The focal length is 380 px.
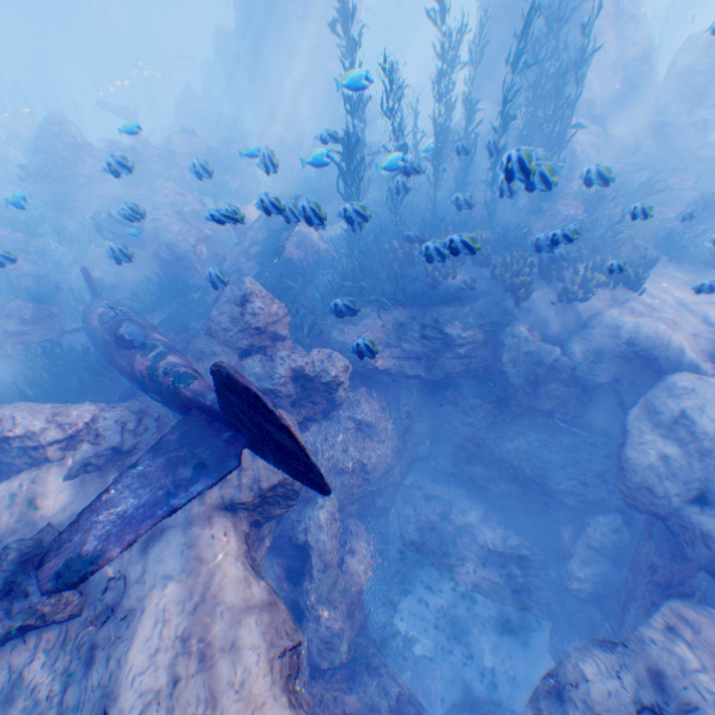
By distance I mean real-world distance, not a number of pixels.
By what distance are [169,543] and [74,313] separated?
10.5 metres

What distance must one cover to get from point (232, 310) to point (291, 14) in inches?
1117

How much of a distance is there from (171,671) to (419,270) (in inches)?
426

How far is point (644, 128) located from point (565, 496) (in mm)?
20273

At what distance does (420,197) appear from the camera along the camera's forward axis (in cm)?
1858

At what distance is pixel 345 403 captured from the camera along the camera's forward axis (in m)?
10.1

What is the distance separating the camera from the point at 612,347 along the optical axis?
31.0ft

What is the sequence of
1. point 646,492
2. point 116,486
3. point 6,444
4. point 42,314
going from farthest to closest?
point 42,314
point 646,492
point 6,444
point 116,486

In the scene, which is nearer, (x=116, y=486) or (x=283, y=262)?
(x=116, y=486)

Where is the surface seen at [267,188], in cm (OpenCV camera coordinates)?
(-498, -932, 2116)

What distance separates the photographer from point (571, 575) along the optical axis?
9650mm

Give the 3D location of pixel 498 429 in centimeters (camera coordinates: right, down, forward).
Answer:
(417, 212, 1140)

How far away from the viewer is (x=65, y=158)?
18682 millimetres

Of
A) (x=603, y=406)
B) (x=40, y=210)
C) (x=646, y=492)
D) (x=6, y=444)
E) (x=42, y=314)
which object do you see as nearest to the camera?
(x=6, y=444)

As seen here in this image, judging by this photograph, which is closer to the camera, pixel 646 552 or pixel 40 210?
pixel 646 552

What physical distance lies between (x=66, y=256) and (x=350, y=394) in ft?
48.5

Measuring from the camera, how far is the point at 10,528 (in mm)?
5865

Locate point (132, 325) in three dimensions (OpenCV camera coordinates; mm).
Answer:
(-4628, -664, 7779)

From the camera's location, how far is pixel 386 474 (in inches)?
430

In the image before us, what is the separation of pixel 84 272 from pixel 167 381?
7.47 m

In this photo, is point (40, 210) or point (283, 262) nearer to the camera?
point (283, 262)

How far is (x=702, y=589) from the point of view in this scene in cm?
661

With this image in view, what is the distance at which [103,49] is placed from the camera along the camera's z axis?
4928 centimetres
